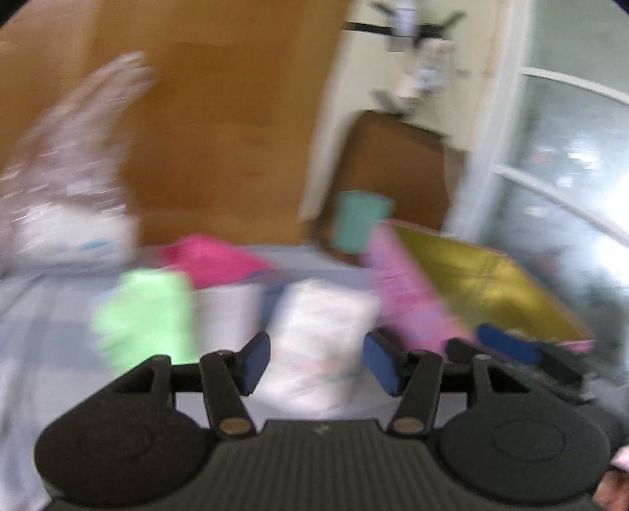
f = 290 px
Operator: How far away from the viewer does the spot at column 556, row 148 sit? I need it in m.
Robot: About 0.422 meters.
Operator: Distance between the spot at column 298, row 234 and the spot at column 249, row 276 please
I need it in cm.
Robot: 25.6 centimeters or so.
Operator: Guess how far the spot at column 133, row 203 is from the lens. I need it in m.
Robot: 0.374 meters.
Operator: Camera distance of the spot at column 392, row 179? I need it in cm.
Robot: I'd say 52.7 centimeters.
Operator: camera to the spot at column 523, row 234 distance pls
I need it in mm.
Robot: 523 millimeters.
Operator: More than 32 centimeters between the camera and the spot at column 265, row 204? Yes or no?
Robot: yes
